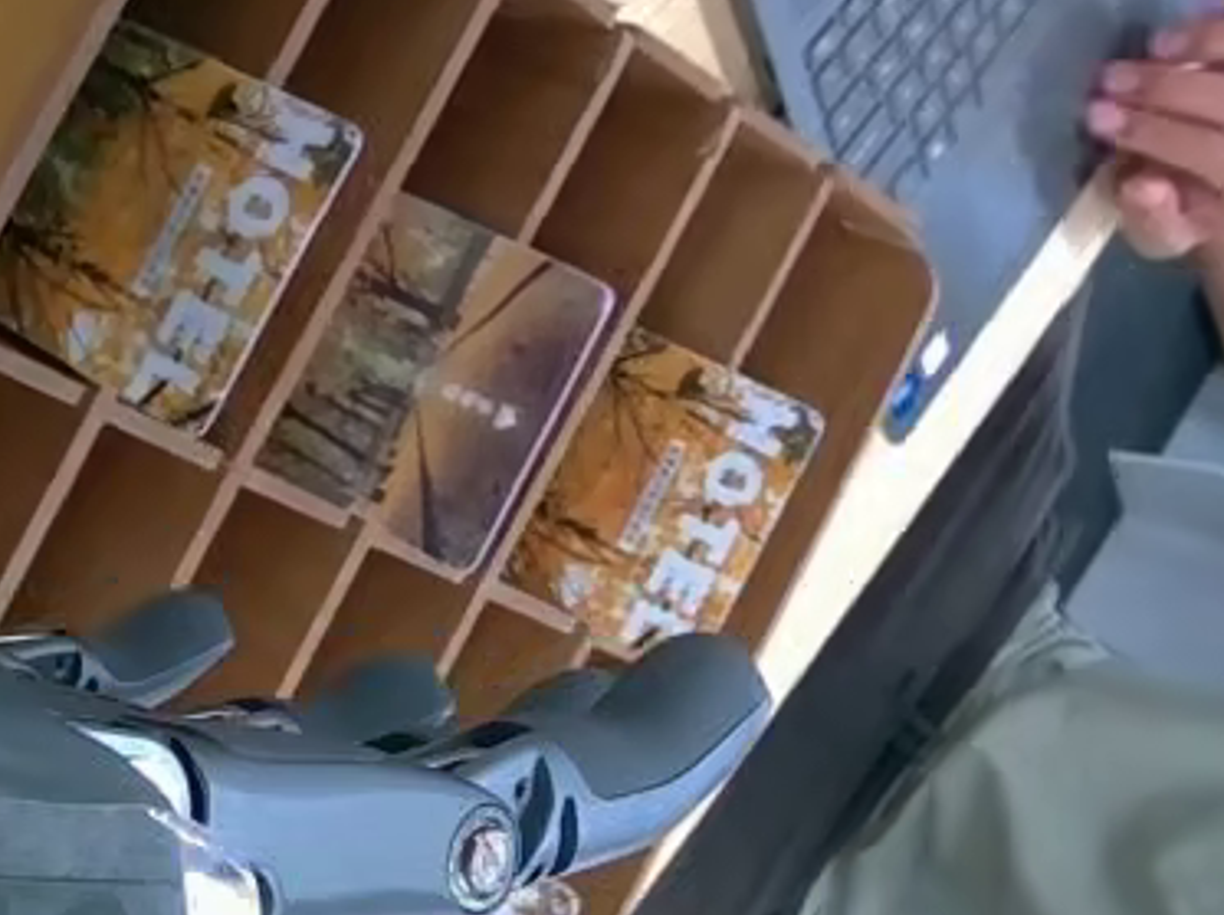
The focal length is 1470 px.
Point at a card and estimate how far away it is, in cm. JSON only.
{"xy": [188, 172], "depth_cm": 24.8}
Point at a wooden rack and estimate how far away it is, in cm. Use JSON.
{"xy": [585, 116], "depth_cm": 26.7}
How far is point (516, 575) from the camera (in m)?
0.28
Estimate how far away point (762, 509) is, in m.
0.27
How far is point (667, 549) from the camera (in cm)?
27.4
